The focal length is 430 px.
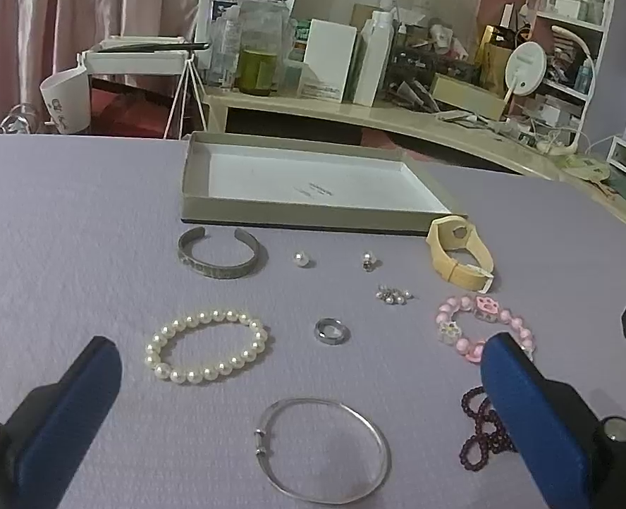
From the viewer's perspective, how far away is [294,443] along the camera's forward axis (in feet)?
0.71

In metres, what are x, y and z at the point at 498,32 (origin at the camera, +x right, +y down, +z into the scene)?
(0.611, -0.707, 1.183)

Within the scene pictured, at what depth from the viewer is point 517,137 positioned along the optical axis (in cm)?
105.4

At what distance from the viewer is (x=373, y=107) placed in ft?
3.33

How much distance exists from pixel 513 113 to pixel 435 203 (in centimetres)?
86.1

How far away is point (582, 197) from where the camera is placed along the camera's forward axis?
701mm

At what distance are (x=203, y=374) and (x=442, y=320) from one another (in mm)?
179

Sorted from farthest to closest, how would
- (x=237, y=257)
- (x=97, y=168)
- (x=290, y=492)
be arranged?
(x=97, y=168) → (x=237, y=257) → (x=290, y=492)

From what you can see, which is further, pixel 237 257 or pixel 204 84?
pixel 204 84

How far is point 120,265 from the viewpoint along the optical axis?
12.29 inches

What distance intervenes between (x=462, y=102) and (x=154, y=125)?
0.83 meters

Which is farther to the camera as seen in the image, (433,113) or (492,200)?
(433,113)

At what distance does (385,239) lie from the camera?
0.42 meters

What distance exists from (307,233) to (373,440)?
0.22m

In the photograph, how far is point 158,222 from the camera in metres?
0.38

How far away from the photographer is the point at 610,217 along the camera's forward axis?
25.43 inches

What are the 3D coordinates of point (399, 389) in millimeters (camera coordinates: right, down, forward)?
(54, 85, 261)

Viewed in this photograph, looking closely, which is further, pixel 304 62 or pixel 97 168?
pixel 304 62

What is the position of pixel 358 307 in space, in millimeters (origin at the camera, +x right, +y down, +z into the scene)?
(34, 40, 327)

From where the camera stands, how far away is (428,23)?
1.16m

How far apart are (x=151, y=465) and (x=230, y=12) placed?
857mm

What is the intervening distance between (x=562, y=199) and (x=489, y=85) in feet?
2.40

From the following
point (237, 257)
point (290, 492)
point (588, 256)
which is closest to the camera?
point (290, 492)
